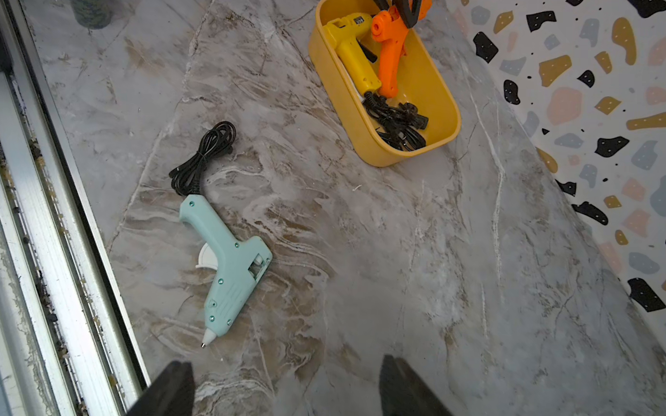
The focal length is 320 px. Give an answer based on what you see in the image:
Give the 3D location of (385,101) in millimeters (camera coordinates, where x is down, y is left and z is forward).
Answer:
(-143, -72, 472)

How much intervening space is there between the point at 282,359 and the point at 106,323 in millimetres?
177

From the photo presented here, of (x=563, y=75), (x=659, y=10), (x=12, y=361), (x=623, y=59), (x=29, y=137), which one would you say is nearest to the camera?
(x=12, y=361)

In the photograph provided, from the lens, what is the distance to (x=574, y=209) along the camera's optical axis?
681 millimetres

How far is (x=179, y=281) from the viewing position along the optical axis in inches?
12.67

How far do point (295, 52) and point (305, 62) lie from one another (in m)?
0.020

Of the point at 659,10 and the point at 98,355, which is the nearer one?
the point at 98,355

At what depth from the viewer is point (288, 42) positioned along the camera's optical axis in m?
0.474

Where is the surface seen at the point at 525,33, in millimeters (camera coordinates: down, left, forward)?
(-296, -341, 626)

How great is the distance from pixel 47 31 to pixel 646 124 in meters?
0.844

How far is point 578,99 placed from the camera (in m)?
0.609

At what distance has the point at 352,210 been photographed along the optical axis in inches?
17.26

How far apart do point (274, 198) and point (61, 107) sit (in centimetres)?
25.5

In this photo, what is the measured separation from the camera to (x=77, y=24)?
0.342 meters

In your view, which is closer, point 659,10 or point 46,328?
point 46,328

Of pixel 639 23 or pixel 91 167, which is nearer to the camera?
pixel 91 167

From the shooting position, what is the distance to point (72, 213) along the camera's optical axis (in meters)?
0.294

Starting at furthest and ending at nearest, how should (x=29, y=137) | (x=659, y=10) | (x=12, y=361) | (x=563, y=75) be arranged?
(x=563, y=75)
(x=659, y=10)
(x=29, y=137)
(x=12, y=361)

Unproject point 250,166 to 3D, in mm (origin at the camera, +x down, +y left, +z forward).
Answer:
(-49, 105, 393)

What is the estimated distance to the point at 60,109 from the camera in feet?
1.022

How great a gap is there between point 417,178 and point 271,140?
22.8 centimetres

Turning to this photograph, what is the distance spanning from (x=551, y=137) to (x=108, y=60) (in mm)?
742

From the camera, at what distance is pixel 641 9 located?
51.7cm
